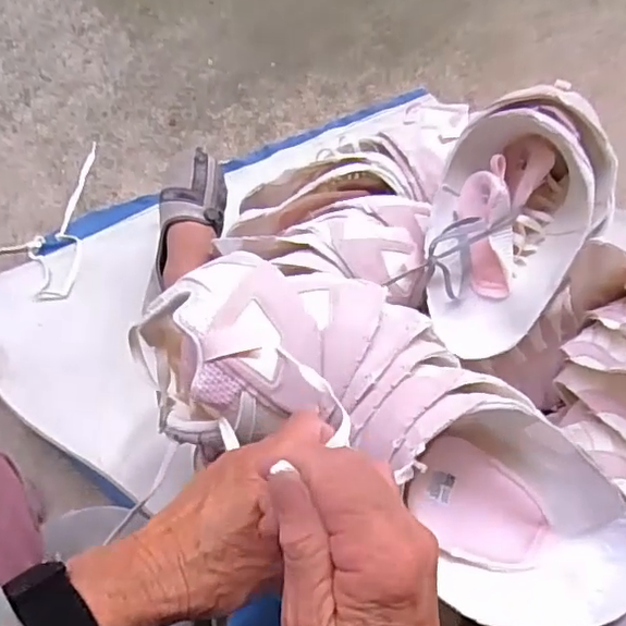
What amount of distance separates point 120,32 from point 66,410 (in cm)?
67.5

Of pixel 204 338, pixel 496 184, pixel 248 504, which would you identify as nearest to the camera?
pixel 248 504

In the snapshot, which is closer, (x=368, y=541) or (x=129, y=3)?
(x=368, y=541)

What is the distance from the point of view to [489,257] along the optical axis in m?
0.642

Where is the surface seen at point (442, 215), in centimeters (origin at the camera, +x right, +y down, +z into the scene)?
(13.8, -10.3, 67.2)

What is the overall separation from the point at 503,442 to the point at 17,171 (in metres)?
0.824

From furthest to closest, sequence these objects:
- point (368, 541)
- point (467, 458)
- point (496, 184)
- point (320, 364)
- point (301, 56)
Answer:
1. point (301, 56)
2. point (496, 184)
3. point (467, 458)
4. point (320, 364)
5. point (368, 541)

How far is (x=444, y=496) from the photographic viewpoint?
47.7cm

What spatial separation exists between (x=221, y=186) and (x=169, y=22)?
1.551ft

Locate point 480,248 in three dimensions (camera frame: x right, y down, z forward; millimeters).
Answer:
(172, -65, 646)

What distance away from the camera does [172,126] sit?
1010mm

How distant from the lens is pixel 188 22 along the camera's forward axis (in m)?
1.116

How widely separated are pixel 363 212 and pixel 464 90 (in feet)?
1.497

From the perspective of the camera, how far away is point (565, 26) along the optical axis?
1.108 metres

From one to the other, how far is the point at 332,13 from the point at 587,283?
0.685m

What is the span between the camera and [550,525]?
1.600ft

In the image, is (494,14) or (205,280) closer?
(205,280)

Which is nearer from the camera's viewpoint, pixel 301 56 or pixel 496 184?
pixel 496 184

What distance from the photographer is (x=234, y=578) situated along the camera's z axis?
0.273 meters

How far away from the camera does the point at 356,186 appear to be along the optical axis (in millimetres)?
793

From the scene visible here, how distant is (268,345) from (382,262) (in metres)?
0.295

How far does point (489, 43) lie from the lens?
1.094 meters

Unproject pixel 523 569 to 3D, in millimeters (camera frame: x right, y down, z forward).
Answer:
(168, 205, 488)
